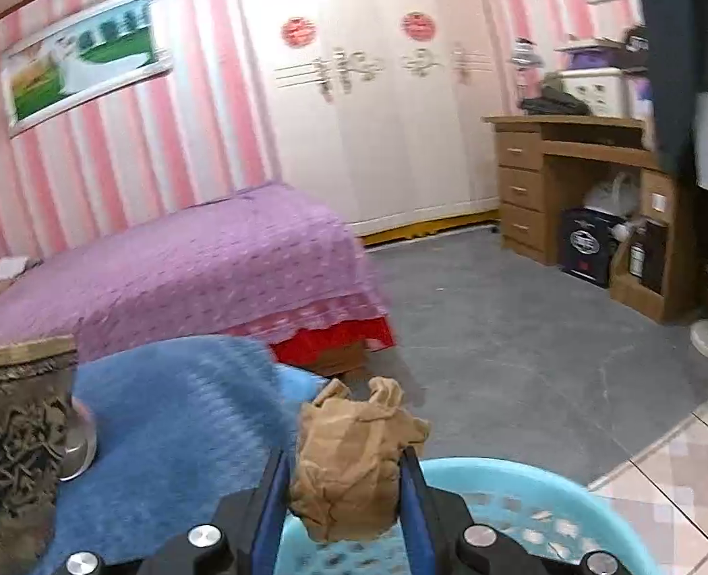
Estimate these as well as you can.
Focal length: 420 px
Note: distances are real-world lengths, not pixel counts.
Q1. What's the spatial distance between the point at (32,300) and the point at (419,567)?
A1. About 164 centimeters.

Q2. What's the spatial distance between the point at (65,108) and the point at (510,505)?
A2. About 326 centimeters.

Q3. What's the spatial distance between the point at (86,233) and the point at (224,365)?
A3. About 278 centimeters.

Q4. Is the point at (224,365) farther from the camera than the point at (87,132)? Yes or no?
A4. No

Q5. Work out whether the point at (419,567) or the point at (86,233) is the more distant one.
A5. The point at (86,233) is the farther one.

